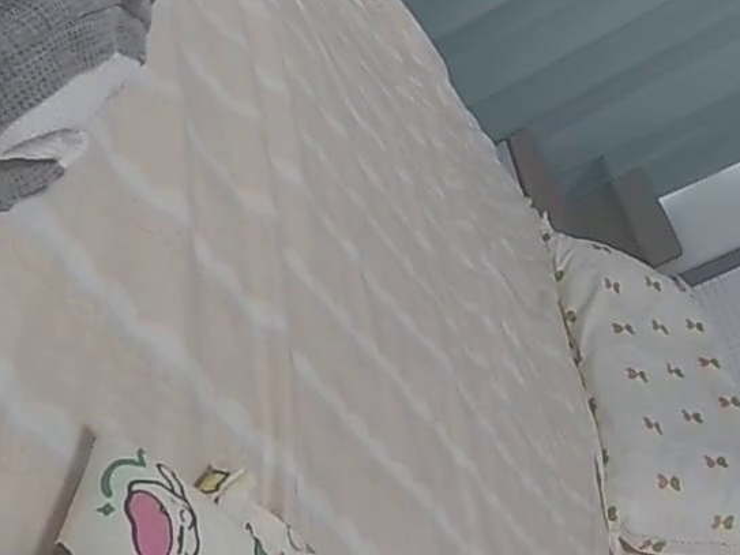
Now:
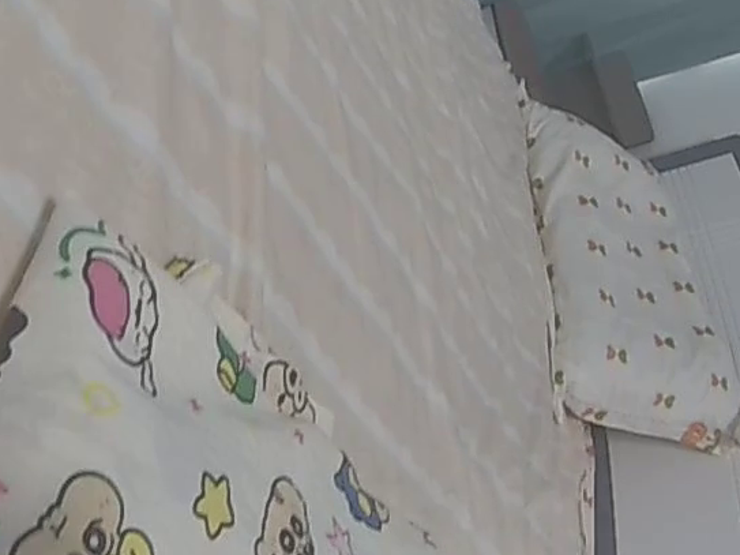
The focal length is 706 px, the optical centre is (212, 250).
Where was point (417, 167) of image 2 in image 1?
[445, 328]
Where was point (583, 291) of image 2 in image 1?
[628, 421]
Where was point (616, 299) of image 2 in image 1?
[662, 425]
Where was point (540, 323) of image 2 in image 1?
[587, 461]
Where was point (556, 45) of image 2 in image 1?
[575, 172]
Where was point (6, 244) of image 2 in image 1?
[45, 479]
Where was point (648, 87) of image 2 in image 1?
[670, 202]
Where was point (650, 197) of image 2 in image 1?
[685, 314]
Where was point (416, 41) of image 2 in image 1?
[434, 198]
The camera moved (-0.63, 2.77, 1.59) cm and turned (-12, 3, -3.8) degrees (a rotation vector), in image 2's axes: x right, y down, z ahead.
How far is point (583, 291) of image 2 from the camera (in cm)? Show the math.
In image 1: (628, 421)
Lens distortion: too large to triangulate
Estimated depth: about 105.6 cm
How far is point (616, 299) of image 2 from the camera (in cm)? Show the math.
In image 1: (662, 425)
Lens distortion: too large to triangulate
Estimated depth: about 107.1 cm
